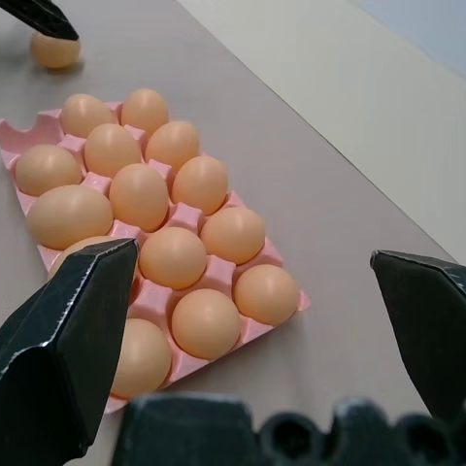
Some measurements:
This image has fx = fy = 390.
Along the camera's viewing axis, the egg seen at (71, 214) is 21.9 cm out.
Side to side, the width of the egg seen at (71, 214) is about 4.8 cm.
